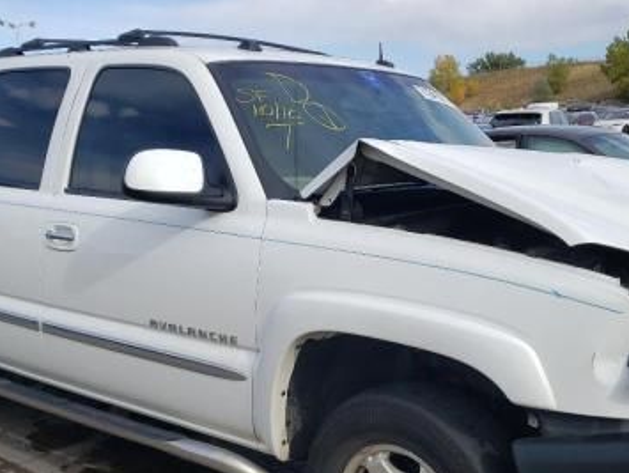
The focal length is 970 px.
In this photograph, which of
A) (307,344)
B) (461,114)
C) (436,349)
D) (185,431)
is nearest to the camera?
(436,349)

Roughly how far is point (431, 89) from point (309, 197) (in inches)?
69.4

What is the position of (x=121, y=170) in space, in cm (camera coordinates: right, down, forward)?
(-80, -27, 406)

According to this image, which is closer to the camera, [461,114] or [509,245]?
[509,245]

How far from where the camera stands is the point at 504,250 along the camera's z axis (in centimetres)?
285

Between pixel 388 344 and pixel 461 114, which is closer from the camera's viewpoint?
pixel 388 344

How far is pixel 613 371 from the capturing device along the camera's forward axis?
2567 millimetres

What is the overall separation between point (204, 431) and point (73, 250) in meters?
0.98

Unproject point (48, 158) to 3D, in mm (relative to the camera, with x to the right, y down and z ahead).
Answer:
(-1174, -342, 4358)

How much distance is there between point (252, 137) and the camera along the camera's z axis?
11.9ft

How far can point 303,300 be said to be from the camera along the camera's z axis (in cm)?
316

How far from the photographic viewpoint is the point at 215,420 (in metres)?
3.58

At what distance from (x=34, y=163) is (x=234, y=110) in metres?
1.24

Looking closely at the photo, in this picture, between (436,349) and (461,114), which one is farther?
(461,114)

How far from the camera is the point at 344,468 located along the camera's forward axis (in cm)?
315

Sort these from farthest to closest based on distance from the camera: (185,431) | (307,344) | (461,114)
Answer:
(461,114) > (185,431) > (307,344)

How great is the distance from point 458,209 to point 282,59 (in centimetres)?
119

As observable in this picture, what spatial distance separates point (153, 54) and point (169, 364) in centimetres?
129

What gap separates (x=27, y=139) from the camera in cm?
459

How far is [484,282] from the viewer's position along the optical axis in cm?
277

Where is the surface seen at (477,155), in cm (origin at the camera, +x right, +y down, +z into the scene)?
(57, -28, 337)

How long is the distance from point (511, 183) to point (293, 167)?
94 centimetres

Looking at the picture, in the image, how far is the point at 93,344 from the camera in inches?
158
